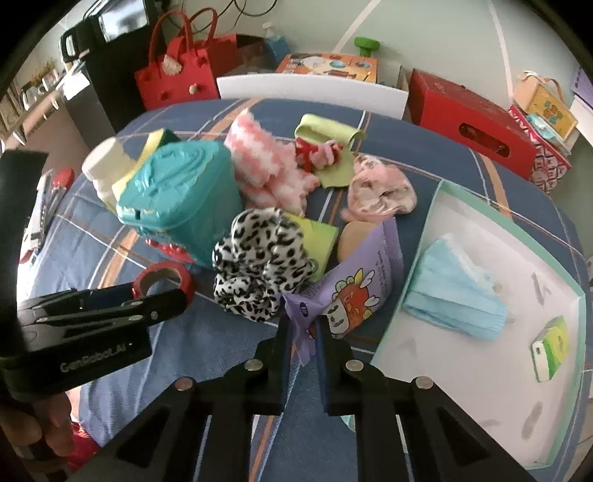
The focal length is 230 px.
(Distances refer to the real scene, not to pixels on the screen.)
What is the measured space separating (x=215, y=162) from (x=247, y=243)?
64 mm

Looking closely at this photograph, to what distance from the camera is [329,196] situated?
0.217 m

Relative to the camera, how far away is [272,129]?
282mm

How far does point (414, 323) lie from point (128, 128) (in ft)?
2.120

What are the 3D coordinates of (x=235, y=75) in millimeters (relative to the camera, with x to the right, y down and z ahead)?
(-149, -430, 378)

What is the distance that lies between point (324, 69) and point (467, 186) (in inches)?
15.60

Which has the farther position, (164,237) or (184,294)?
(184,294)

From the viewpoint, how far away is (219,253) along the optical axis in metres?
0.129

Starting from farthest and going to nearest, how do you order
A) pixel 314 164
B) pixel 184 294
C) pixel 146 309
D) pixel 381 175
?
1. pixel 314 164
2. pixel 381 175
3. pixel 184 294
4. pixel 146 309

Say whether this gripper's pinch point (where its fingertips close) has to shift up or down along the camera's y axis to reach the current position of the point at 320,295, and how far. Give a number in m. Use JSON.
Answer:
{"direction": "up", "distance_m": 0.018}

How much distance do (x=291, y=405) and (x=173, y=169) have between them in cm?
17.9

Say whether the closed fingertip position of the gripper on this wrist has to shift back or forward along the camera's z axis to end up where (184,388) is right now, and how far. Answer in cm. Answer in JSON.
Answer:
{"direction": "back", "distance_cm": 6.6}

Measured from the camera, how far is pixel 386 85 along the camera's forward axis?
1.439 feet

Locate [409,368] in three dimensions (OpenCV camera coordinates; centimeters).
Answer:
(8.0, 7.9, 14.1)

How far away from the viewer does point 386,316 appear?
0.162m

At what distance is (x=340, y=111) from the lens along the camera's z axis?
31.2 centimetres

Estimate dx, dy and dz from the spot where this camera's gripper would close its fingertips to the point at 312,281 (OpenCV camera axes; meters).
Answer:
(0.007, -0.023, 0.029)

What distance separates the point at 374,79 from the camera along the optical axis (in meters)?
0.348

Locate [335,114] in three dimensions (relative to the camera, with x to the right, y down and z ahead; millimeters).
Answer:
(56, -237, 307)

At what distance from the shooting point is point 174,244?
0.142 metres

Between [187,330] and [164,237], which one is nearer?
[164,237]

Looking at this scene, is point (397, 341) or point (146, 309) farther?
point (397, 341)

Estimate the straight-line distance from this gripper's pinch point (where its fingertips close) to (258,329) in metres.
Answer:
0.048

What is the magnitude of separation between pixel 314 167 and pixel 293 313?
0.167m

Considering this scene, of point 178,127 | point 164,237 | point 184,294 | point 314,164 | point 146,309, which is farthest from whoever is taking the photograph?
point 178,127

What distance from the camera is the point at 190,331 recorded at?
0.162 meters

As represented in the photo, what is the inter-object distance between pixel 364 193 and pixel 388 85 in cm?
51.7
